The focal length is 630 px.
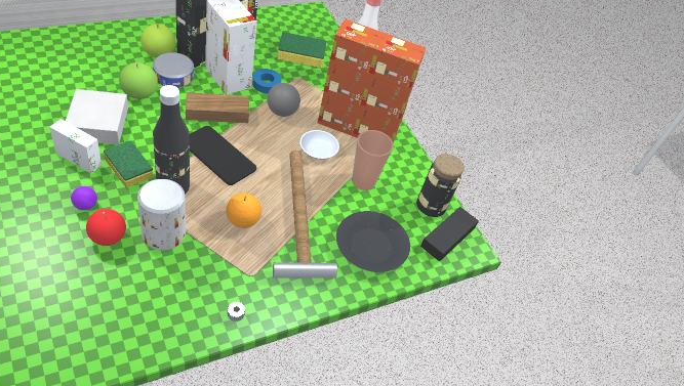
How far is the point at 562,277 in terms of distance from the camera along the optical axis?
2.41m

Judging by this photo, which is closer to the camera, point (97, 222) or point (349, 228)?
point (97, 222)

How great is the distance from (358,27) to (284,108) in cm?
22.9

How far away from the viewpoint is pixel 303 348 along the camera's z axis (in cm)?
202.3

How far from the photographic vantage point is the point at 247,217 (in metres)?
1.11

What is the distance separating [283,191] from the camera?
1225 mm

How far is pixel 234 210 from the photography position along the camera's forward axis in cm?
111.2

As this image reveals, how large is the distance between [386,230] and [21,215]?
0.65m

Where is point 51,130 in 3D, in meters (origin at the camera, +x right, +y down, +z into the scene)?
(-0.521, -0.112, 1.143)

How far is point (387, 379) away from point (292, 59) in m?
1.08

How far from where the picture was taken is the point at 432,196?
3.958 feet

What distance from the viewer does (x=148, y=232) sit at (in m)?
1.05

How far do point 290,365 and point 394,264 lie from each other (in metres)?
0.97

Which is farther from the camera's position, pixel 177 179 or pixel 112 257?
pixel 177 179

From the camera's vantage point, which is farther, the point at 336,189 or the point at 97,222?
the point at 336,189

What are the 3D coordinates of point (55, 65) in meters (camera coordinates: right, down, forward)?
(-0.604, -0.271, 1.346)

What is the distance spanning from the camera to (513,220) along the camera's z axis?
2.56 metres
